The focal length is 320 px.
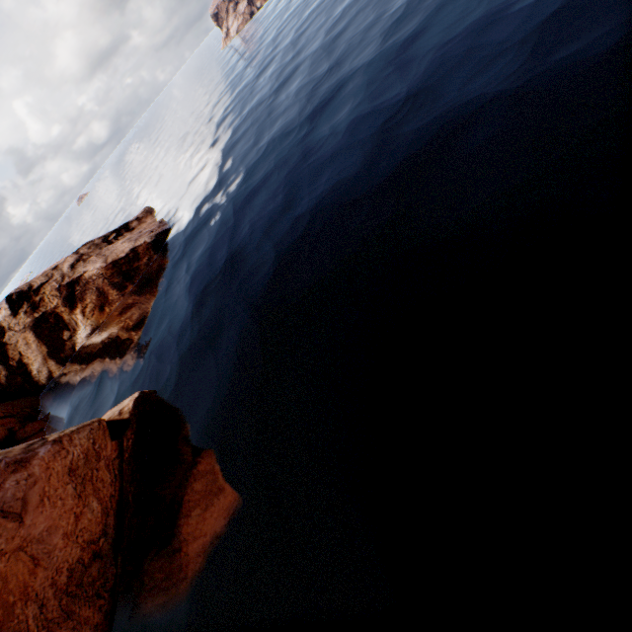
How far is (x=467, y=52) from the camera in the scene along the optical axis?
2162cm

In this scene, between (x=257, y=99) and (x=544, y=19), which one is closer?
(x=544, y=19)

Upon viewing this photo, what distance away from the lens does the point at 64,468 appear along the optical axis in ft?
51.5

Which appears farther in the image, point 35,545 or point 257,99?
point 257,99

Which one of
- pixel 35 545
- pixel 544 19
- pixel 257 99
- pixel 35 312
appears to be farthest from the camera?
pixel 257 99

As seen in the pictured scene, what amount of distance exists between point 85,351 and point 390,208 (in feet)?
143

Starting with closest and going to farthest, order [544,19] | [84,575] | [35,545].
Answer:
[35,545] → [84,575] → [544,19]

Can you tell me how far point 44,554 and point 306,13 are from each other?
87.4m

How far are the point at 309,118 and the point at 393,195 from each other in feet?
68.0

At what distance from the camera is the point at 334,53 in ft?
130

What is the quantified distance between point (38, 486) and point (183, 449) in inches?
262

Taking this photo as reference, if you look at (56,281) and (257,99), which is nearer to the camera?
(56,281)

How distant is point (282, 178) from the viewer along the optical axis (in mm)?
30297

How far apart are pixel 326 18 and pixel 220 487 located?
6722 centimetres

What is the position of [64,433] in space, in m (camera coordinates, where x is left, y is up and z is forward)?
(13.41, -6.24, 16.86)

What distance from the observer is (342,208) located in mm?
21562

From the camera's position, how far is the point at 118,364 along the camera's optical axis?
107ft

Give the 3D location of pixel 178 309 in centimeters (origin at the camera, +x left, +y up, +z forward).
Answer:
(1313, 61, 3011)

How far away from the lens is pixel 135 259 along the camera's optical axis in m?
42.9

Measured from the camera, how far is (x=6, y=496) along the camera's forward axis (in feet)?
46.1

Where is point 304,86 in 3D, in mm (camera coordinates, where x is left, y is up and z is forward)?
(1445, 29221, 40219)

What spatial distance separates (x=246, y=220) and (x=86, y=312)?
2883cm

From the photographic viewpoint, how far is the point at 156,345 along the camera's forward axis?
29.1 metres
